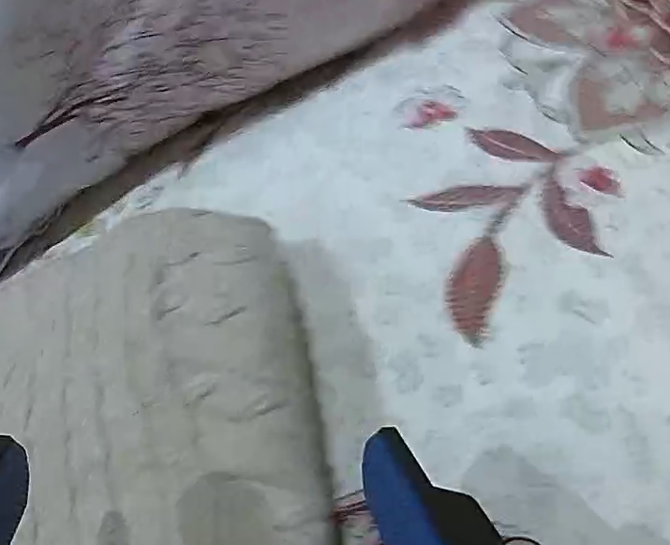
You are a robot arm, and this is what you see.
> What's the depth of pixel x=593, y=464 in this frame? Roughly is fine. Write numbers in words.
Twelve centimetres
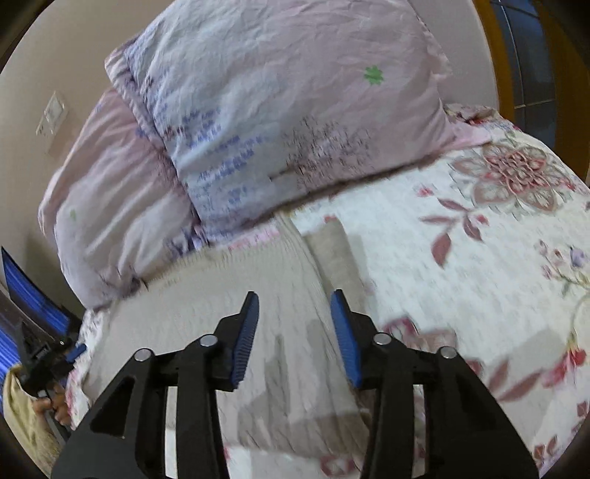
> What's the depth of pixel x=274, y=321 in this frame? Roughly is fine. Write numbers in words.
Eighteen centimetres
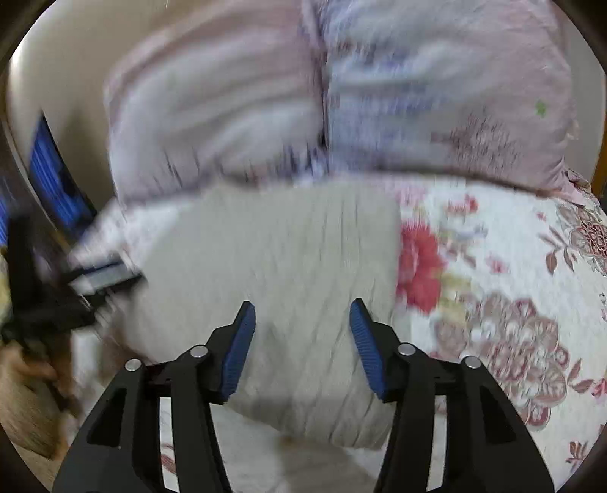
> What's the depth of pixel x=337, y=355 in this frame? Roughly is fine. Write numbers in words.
Eleven centimetres
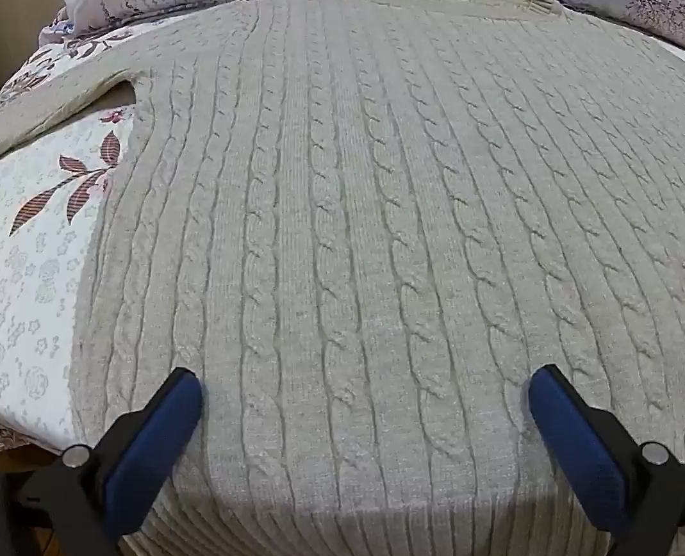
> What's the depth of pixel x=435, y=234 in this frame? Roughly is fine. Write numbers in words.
Fifteen centimetres
